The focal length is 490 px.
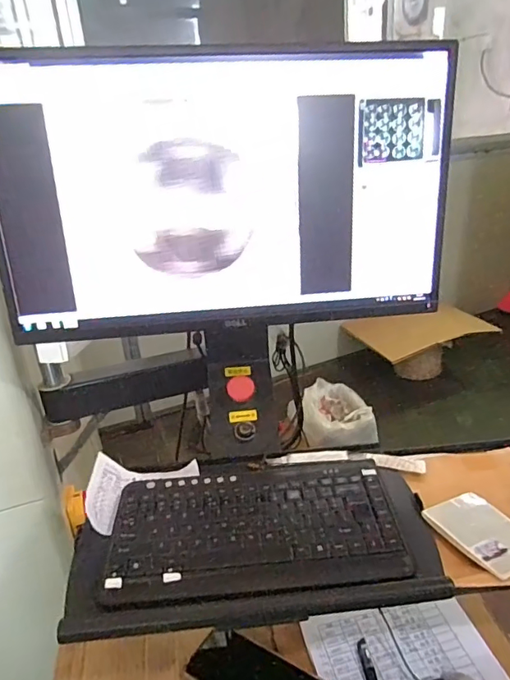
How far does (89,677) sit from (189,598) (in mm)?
249

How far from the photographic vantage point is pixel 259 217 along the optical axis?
59.2cm

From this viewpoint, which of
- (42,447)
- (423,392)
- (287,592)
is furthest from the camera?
(423,392)

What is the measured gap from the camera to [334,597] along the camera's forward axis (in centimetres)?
49.4

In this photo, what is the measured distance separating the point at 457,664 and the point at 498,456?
0.834ft

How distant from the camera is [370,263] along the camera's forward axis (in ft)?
2.063

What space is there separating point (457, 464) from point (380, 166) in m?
0.394

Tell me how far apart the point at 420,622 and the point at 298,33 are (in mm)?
2466

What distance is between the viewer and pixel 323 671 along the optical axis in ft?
1.923

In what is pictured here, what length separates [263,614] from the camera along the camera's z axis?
489 millimetres

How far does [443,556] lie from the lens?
51.4 cm

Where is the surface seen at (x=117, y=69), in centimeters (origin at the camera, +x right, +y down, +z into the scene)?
(-15.1, -29.8, 53.5)

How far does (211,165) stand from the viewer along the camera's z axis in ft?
1.858

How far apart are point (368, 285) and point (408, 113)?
0.208 meters

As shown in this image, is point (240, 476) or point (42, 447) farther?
point (42, 447)

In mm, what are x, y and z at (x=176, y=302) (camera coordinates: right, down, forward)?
(-100, -48, 626)

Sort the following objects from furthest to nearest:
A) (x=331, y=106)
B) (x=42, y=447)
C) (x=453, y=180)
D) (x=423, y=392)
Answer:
1. (x=453, y=180)
2. (x=423, y=392)
3. (x=42, y=447)
4. (x=331, y=106)

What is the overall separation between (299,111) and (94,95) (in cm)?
22.7

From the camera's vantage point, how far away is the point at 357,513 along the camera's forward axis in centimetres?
54.4

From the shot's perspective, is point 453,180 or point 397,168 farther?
point 453,180

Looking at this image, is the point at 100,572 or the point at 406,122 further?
the point at 406,122

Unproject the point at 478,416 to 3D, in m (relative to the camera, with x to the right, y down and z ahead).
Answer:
(0.928, 0.317, 2.033)

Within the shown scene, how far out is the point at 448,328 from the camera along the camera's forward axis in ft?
7.161
